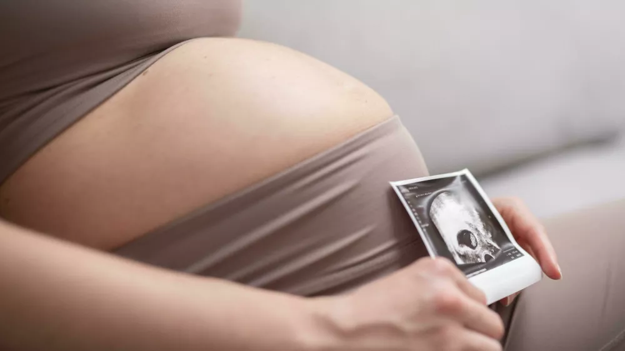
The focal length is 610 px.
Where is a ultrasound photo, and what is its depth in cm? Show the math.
Position in the image: (457, 221)
Edges: (401, 181), (505, 262)
Apparent span = √((505 − 401)² + (262 − 181)²) = 132 px
Physical span ≈ 10.0 cm
Depth = focal length × physical span / apparent span = 610 × 10.0 / 132 = 46.2 cm
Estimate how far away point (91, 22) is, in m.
0.440
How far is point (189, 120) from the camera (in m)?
0.428
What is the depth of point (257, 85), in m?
0.453
